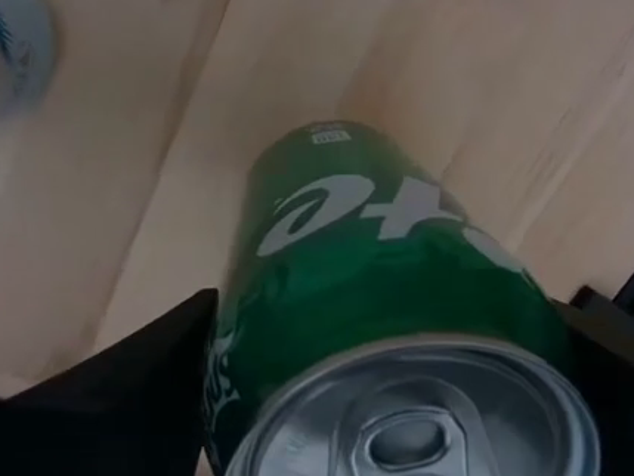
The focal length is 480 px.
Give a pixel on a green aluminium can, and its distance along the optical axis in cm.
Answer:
(382, 309), 6.0 cm

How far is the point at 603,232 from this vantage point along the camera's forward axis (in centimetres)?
19.9

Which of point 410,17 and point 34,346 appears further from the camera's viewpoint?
point 34,346

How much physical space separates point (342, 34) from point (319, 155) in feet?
0.208

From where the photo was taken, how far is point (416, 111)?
0.559 ft

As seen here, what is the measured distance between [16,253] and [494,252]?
17.3cm

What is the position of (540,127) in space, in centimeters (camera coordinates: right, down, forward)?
(8.5, -4.2, 17.7)

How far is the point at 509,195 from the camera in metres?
0.187

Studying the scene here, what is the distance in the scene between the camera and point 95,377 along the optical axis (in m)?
0.065

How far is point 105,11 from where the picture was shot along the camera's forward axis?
0.149 m

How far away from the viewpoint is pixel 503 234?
0.194 metres

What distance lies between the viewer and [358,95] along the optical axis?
6.54 inches

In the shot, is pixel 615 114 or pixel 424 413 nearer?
pixel 424 413

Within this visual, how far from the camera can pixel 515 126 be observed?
17.6 centimetres

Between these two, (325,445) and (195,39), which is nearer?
(325,445)

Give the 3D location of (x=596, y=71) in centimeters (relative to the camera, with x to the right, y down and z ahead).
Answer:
(10.3, -6.1, 17.0)

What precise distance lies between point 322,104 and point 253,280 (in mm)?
109

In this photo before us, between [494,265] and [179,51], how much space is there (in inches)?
5.05
